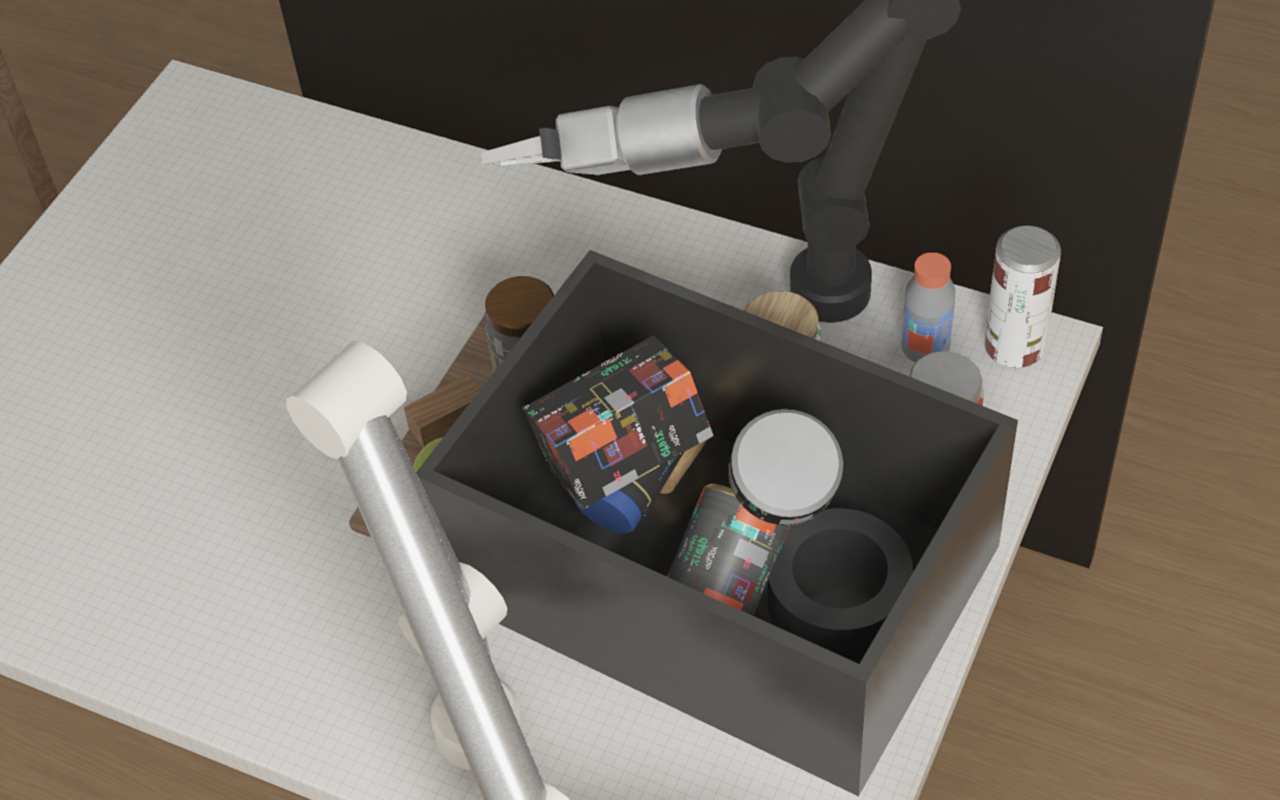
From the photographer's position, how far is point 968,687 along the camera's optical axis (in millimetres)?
2363

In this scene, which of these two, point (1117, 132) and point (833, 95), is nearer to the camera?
point (833, 95)

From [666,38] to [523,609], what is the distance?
28.19 inches

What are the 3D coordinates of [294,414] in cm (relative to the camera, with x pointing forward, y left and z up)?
(132.6, 22.4, -0.9)

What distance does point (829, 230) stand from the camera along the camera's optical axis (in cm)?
175.0

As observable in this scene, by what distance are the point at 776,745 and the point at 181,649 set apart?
49.3 cm

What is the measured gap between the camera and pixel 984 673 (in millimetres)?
2373

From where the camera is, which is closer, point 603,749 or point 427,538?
point 427,538

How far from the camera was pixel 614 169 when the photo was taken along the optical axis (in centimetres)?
167.8

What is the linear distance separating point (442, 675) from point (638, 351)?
0.375 m

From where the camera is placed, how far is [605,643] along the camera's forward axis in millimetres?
1583

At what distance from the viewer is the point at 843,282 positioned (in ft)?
5.972

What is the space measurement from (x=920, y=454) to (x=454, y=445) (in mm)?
371

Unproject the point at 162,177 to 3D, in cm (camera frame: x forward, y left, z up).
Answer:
(200.1, 46.8, 21.8)

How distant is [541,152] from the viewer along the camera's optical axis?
1642mm

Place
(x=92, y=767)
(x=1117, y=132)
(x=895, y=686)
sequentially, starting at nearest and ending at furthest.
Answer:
(x=895, y=686), (x=1117, y=132), (x=92, y=767)

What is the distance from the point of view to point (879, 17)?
1.566m
